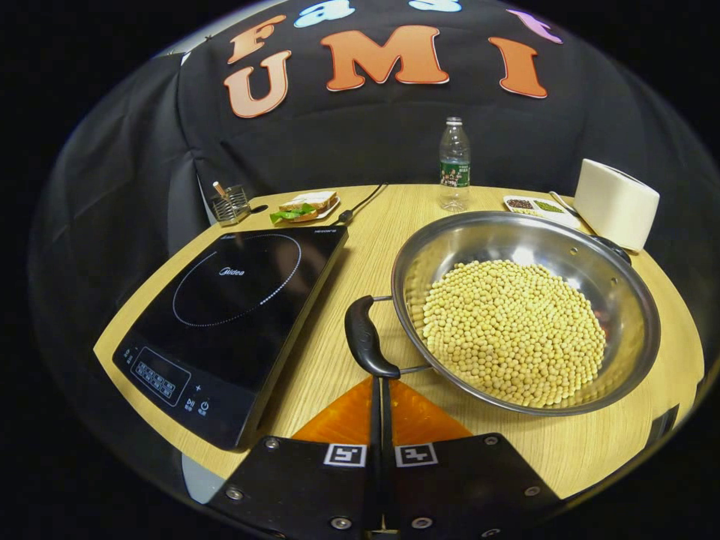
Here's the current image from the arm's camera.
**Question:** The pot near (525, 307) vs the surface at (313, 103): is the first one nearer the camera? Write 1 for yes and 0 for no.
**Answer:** 1

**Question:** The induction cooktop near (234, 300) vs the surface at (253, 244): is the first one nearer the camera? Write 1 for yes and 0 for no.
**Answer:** 1

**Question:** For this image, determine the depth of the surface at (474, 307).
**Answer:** Around 22.3 cm.

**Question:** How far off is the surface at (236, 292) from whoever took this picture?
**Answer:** 24.7 cm.

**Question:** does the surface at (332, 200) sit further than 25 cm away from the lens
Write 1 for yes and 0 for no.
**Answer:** 1

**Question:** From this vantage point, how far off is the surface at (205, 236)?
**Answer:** The depth is 55.1 cm.

